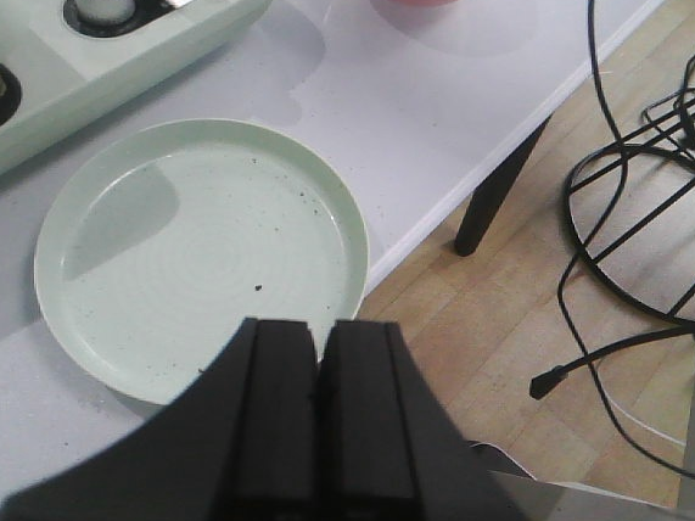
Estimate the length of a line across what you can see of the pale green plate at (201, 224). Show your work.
True size ≈ 18.2 cm
Opposite edges: (41, 304), (354, 200)
Apparent size = √((354 − 41)² + (304 − 200)²) = 330 px
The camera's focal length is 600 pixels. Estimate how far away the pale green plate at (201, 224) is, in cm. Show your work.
Distance from the camera = focal length × true size / apparent size = 600 × 18.2 / 330 = 33.1 cm
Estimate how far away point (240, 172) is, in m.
0.384
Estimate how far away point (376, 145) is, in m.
0.416
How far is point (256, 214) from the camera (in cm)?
36.9
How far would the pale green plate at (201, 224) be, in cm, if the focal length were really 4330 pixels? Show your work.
Distance from the camera = focal length × true size / apparent size = 4330 × 18.2 / 330 = 238.8 cm
